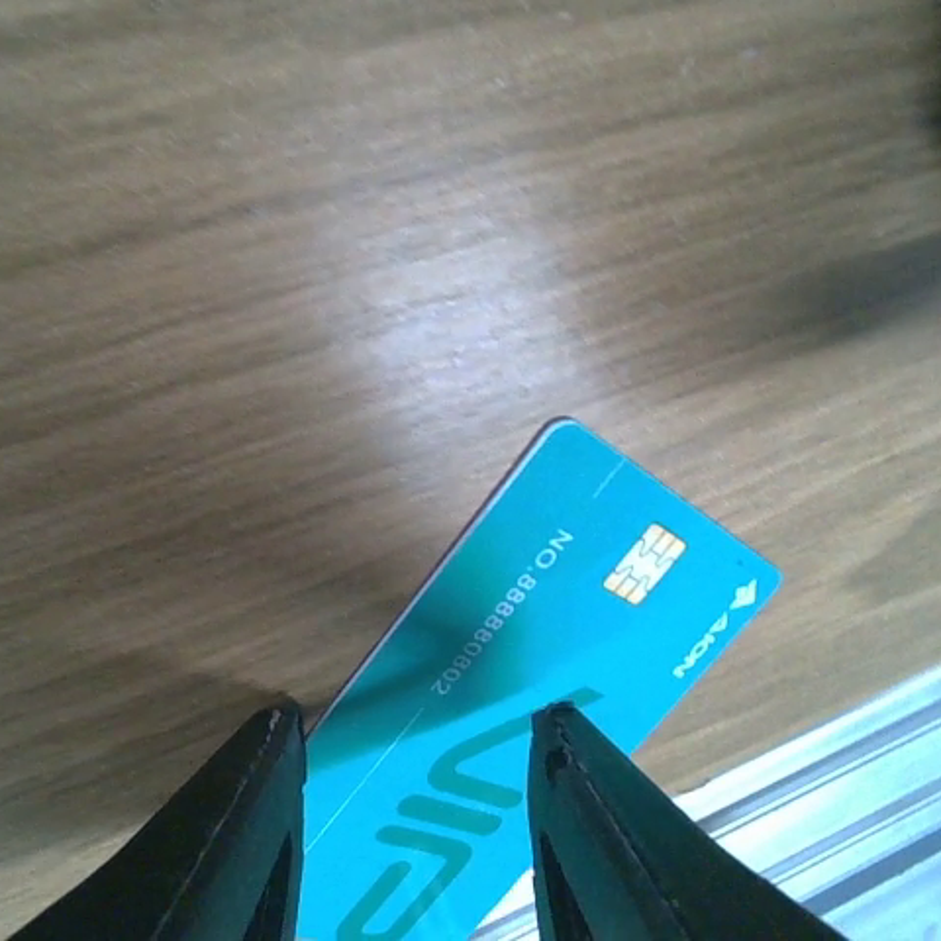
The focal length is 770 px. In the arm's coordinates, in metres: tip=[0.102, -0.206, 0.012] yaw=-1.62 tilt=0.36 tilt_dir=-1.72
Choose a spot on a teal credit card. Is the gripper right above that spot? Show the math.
Teal credit card: pixel (589, 589)
Where the gripper would land: (397, 718)
Gap right in the picture: about 0.027 m
Gap up in the picture: about 0.013 m
Picture right, in the arm's axes = (cos(yaw), sin(yaw)) = (cos(-1.62), sin(-1.62)) = (-0.049, -0.999)
Picture up, in the arm's axes = (-sin(yaw), cos(yaw)) = (0.999, -0.049)
Move = gap right * picture right + gap up * picture up = 0.027 * (-0.049, -0.999) + 0.013 * (0.999, -0.049) = (0.012, -0.028) m
Target = tip + move = (0.102, -0.206) + (0.012, -0.028) = (0.114, -0.234) m
Length of the move = sqrt(0.012^2 + (-0.028)^2) = 0.030 m
Lined up (within 0.02 m)? 0.030 >= 0.02, so no
